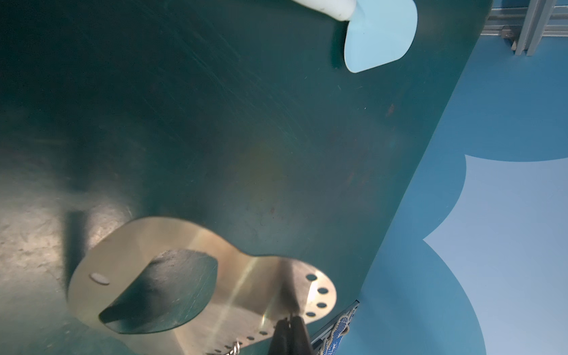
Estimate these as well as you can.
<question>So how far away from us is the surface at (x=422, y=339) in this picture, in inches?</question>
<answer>20.7 inches.</answer>
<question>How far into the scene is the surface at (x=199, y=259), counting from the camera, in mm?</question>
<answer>164 millimetres.</answer>
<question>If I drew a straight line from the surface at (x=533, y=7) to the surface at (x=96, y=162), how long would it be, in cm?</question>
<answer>60.5 centimetres.</answer>
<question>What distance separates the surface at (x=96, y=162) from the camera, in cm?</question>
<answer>10.4 centimetres.</answer>
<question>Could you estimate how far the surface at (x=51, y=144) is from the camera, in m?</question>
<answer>0.092 metres.</answer>
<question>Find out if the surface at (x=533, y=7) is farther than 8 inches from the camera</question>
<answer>Yes.</answer>
